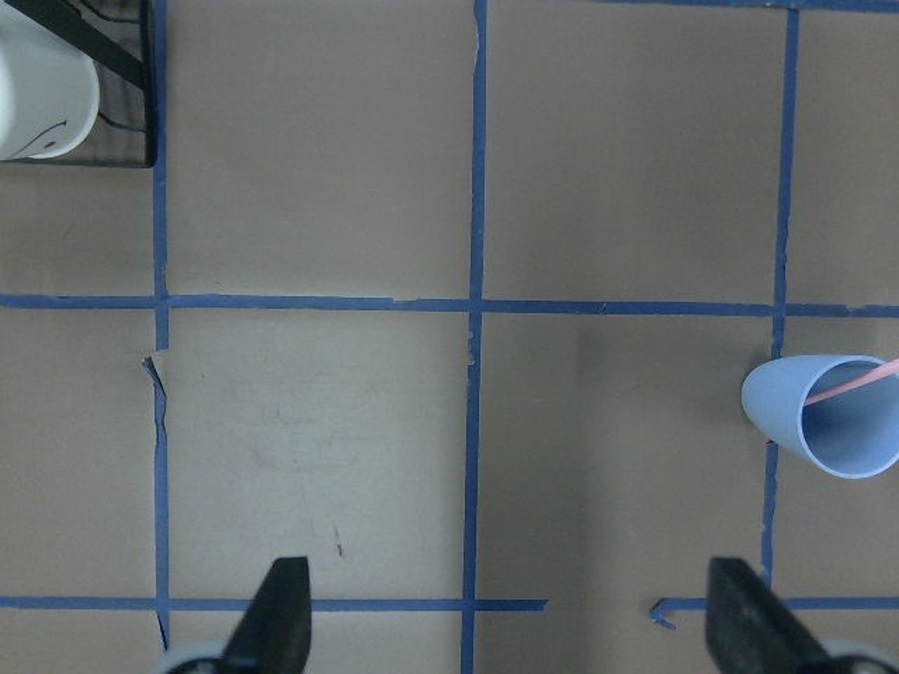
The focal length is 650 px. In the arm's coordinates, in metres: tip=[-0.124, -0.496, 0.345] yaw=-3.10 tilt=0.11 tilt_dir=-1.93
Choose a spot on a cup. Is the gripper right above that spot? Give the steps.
Cup: at (822, 417)
Where the gripper would land: (453, 408)
Error right in the picture: about 0.282 m
Error up in the picture: about -0.011 m
Picture right, in the arm's axes = (cos(yaw), sin(yaw)) = (cos(-3.10), sin(-3.10)) = (-0.999, -0.042)
Picture up, in the arm's axes = (-sin(yaw), cos(yaw)) = (0.042, -0.999)
Move = error right * picture right + error up * picture up = 0.282 * (-0.999, -0.042) + (-0.011) * (0.042, -0.999) = (-0.282, -0.001) m
New position = tip + move = (-0.124, -0.496) + (-0.282, -0.001) = (-0.406, -0.497) m
Length of the move = sqrt((-0.282)^2 + (-0.001)^2) = 0.282 m
Lined up (within 0.02 m)? 0.282 >= 0.02, so no
